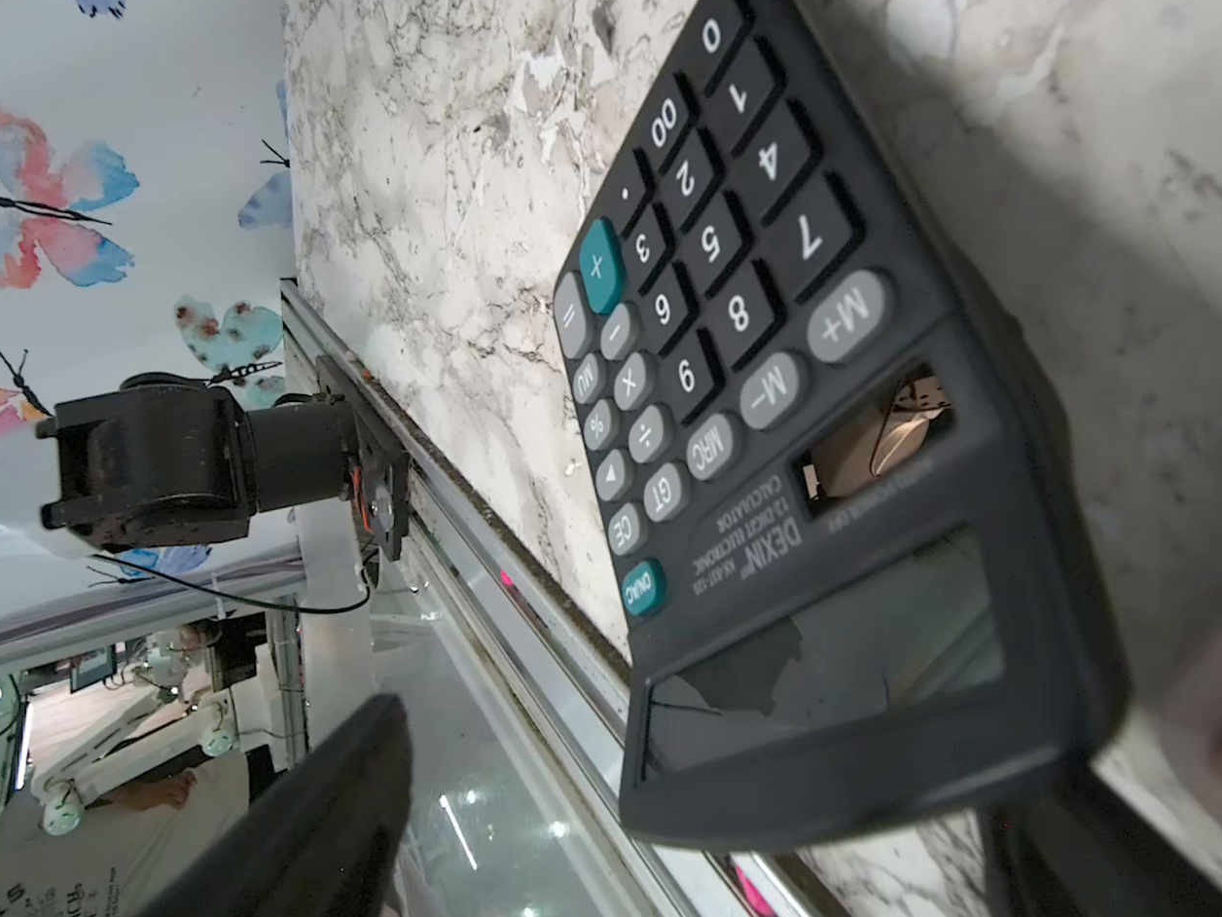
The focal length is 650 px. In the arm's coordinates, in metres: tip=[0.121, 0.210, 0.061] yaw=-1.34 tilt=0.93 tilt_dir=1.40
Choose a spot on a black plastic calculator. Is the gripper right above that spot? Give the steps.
Black plastic calculator: at (881, 664)
Where the gripper would land: (783, 676)
Offset right in the image ≈ 0.018 m
Offset up in the image ≈ 0.011 m
Image right, in the arm's axes = (cos(yaw), sin(yaw)) = (cos(-1.34), sin(-1.34)) = (0.229, -0.973)
Image up, in the arm's axes = (-sin(yaw), cos(yaw)) = (0.973, 0.229)
Move = offset right × image right + offset up × image up = 0.018 × (0.229, -0.973) + 0.011 × (0.973, 0.229) = (0.015, -0.015) m
Goal = tip + move = (0.121, 0.210) + (0.015, -0.015) = (0.136, 0.195) m
Distance to move = √(0.015² + (-0.015)²) = 0.021 m
Lined up (within 0.02 m)? 0.021 ≥ 0.02, so no
